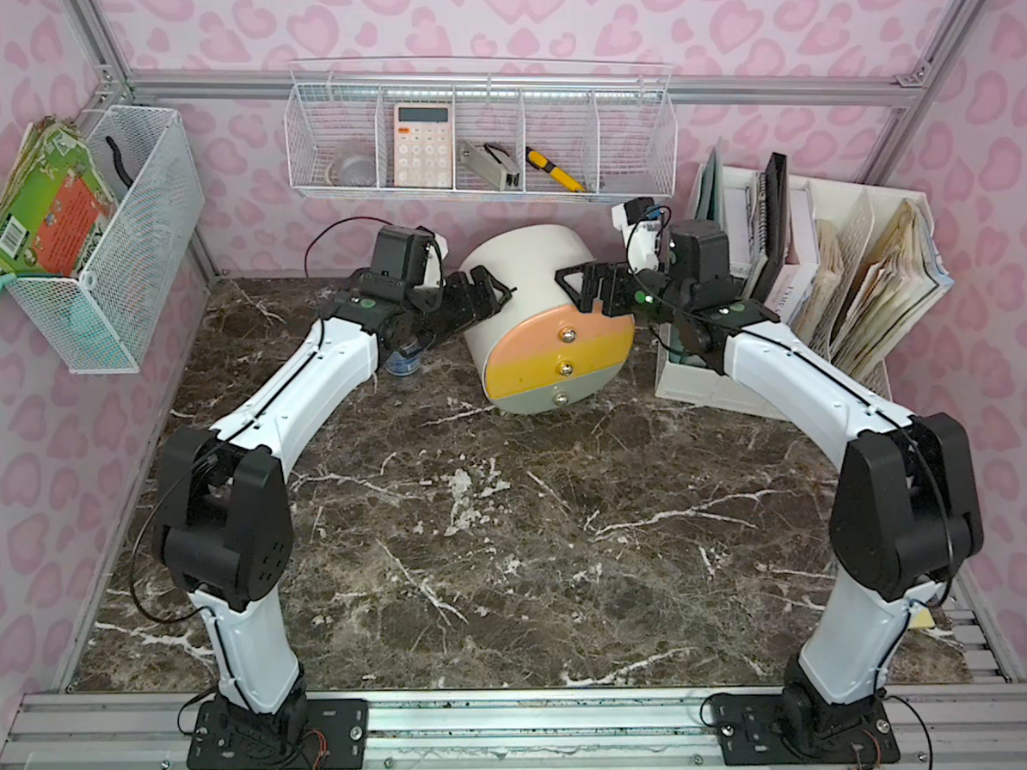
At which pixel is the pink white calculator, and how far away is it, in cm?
(421, 131), 96.6 cm
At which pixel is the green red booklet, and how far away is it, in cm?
(54, 205), 74.5 cm
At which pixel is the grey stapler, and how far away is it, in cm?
(487, 160), 102.2 cm
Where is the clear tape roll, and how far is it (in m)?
(359, 170), 0.998 m
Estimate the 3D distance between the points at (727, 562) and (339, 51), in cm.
91.3
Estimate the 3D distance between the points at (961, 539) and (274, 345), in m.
0.98
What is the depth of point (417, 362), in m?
1.08
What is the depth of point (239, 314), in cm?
117.5
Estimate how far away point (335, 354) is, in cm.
59.9
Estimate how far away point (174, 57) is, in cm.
94.9
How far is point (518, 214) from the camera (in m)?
1.18
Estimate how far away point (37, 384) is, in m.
0.78
